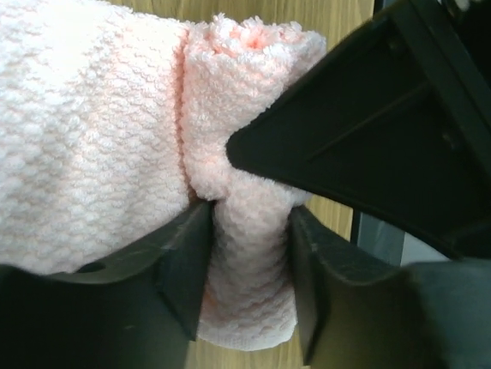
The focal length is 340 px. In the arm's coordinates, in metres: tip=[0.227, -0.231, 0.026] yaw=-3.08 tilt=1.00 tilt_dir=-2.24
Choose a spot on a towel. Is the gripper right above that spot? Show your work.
Towel: at (78, 120)
Going straight down, the gripper lands at: (247, 204)
Offset right in the image ≈ -0.064 m
Offset up in the image ≈ 0.041 m
Image right, in the arm's axes = (cos(yaw), sin(yaw)) = (cos(-3.08), sin(-3.08)) = (-0.998, -0.062)
Image up, in the arm's axes = (-sin(yaw), cos(yaw)) = (0.062, -0.998)
Move = offset right × image right + offset up × image up = -0.064 × (-0.998, -0.062) + 0.041 × (0.062, -0.998) = (0.066, -0.037) m
New position = tip + move = (0.227, -0.231) + (0.066, -0.037) = (0.293, -0.268) m
Distance to move = √(0.066² + (-0.037)²) = 0.076 m
Lined up (within 0.02 m)? 0.076 ≥ 0.02, so no
